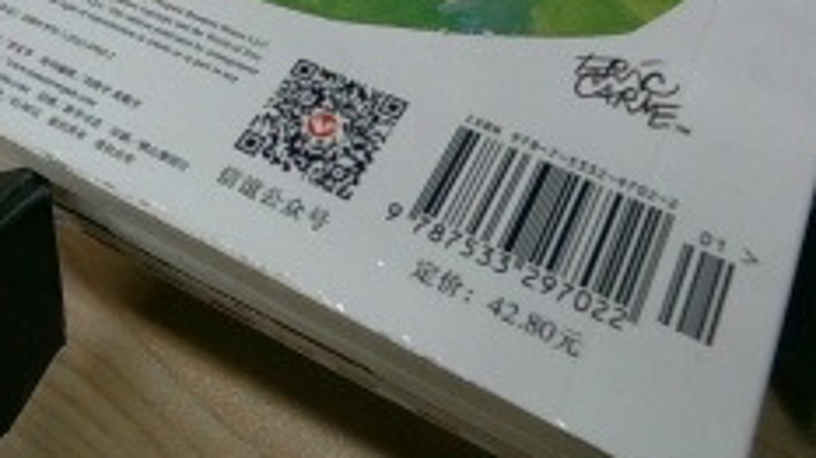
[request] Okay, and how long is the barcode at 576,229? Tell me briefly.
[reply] About 0.022 m.
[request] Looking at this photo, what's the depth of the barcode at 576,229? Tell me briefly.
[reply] Close to 0.072 m.
